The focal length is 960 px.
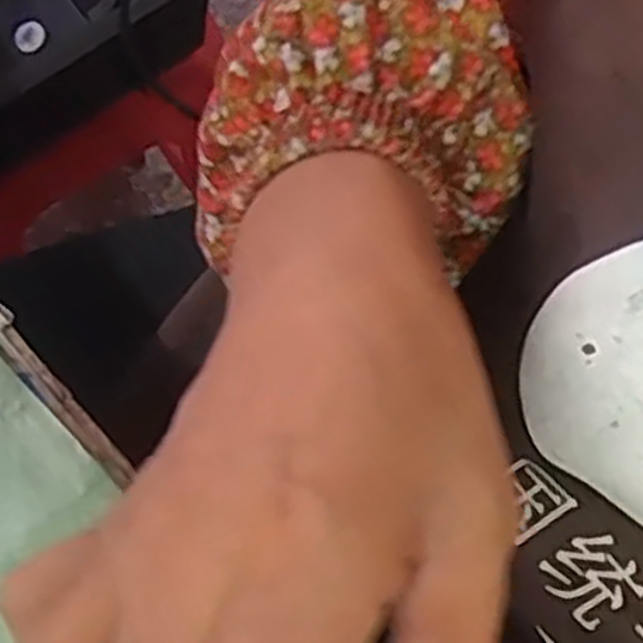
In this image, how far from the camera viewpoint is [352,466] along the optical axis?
17.7cm

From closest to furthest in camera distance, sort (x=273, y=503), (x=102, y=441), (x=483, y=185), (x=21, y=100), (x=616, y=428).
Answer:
(x=273, y=503) < (x=616, y=428) < (x=483, y=185) < (x=102, y=441) < (x=21, y=100)

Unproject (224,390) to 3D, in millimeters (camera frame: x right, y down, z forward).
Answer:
(-22, 15, 211)

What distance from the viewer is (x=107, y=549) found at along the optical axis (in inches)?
7.81

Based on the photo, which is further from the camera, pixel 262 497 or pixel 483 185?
pixel 483 185

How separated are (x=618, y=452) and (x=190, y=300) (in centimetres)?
22.2

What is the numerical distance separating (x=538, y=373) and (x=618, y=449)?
0.03 meters

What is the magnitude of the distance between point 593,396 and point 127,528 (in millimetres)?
120

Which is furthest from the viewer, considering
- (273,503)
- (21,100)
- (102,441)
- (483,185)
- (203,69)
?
(203,69)

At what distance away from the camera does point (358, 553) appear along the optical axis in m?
0.17

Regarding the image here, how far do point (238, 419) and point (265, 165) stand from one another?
0.08 meters

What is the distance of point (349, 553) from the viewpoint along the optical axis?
0.562 ft

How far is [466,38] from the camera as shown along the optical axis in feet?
0.85

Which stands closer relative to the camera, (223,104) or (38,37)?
(223,104)

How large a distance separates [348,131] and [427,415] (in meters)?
0.08

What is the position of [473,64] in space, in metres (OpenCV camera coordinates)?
(0.039, -0.066, 0.261)

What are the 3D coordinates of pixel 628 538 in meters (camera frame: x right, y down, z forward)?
(0.086, 0.061, 0.271)

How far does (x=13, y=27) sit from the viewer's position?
2.089 ft

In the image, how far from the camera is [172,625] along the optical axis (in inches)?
6.86

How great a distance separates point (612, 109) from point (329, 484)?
107mm

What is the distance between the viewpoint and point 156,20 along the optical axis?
0.62 metres

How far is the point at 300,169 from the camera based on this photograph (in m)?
0.25

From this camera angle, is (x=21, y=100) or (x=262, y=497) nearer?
(x=262, y=497)
